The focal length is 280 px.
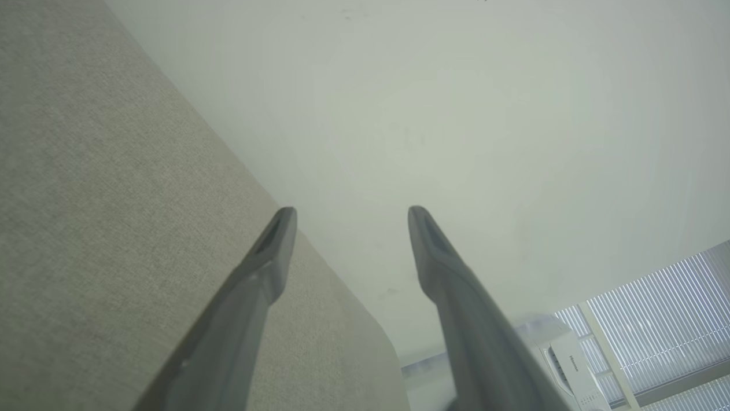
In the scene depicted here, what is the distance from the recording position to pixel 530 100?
25.25 inches

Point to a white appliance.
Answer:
(566,355)

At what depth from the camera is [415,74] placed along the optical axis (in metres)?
0.570

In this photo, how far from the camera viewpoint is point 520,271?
38.55 inches

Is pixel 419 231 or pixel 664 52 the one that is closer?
pixel 419 231

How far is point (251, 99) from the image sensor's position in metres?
0.550

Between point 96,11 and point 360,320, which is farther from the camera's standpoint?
point 360,320

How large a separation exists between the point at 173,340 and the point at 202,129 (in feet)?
0.881

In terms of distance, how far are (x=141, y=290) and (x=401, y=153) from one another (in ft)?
1.841

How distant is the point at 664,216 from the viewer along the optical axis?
88.6 cm

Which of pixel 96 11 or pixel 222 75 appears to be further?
pixel 222 75

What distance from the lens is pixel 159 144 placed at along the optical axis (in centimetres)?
27.4

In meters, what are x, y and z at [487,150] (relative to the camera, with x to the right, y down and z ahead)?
(0.302, -0.138, 0.699)

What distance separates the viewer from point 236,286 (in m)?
0.072

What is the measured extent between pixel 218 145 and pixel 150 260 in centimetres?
22.1

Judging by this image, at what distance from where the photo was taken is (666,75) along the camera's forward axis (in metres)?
0.651

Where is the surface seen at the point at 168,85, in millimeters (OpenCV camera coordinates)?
(-248, -152, 343)

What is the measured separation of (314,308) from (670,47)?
0.967m
